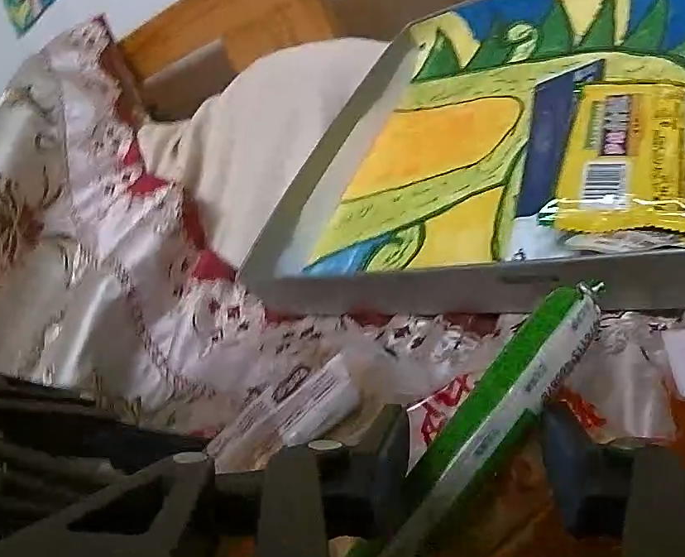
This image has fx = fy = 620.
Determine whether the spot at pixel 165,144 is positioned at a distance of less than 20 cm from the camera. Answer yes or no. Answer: no
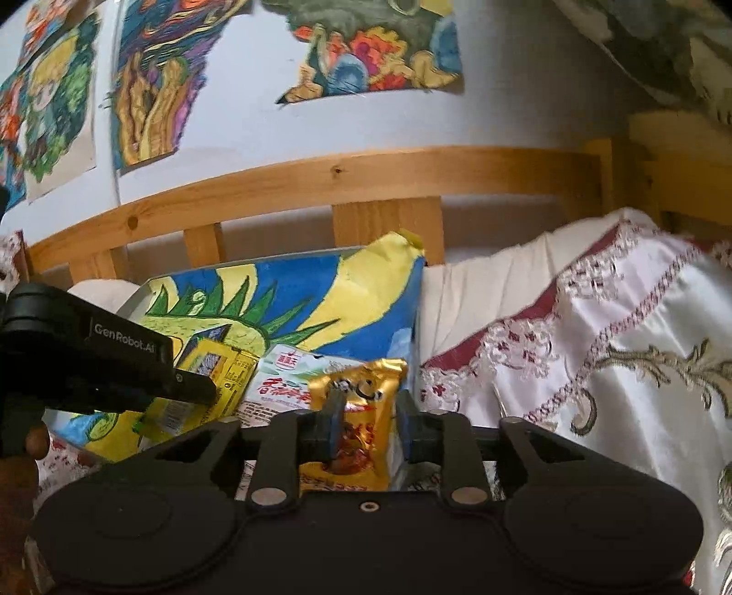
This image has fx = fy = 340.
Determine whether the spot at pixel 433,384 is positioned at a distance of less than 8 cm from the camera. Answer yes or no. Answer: no
